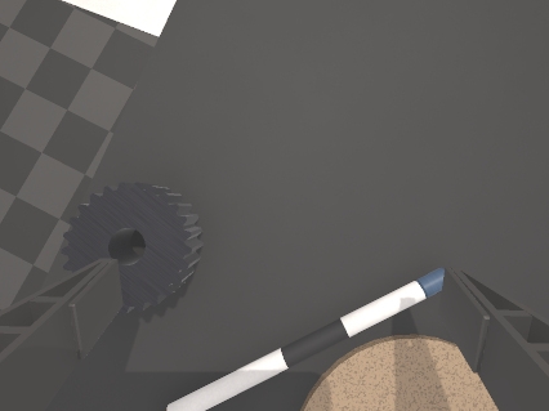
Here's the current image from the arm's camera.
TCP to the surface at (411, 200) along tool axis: 4.6 cm
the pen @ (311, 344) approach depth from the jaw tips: 1.8 cm
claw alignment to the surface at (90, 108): 8.2 cm left / 4.7 cm up
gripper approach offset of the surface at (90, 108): 5.5 cm
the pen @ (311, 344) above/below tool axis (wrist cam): 3.7 cm down
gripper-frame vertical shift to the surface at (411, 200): 1.1 cm up
